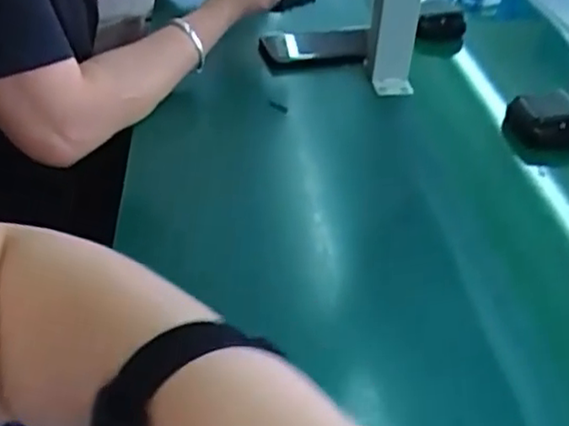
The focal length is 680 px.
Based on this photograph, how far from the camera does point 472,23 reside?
4.029ft

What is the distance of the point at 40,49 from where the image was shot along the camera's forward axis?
0.602 m

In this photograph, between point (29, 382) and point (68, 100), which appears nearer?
point (29, 382)

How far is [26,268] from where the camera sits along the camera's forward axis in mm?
307

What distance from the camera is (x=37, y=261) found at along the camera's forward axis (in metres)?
0.311

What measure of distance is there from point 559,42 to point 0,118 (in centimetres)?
109.5

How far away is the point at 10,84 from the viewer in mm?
554

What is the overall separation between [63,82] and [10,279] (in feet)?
1.045

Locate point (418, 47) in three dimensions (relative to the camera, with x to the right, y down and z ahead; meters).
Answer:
(0.176, -0.218, 0.899)

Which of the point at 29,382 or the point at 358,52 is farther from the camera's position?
the point at 358,52

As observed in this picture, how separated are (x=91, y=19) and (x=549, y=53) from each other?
39.18 inches

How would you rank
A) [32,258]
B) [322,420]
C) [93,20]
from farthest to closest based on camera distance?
[93,20], [32,258], [322,420]

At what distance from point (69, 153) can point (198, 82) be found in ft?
0.690

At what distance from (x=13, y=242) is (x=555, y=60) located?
1.281m

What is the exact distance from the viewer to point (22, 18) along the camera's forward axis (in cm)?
58.2

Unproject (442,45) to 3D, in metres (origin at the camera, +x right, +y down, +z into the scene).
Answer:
(0.215, -0.228, 0.928)

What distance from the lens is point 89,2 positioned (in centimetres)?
68.4

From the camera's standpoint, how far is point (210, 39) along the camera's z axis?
0.860 meters

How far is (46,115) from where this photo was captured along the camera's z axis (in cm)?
58.2

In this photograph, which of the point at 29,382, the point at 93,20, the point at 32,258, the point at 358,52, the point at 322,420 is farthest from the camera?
the point at 358,52

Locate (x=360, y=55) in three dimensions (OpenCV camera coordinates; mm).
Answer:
(91, -190, 818)

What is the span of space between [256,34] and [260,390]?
665 millimetres

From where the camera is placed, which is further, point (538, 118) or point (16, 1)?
point (538, 118)
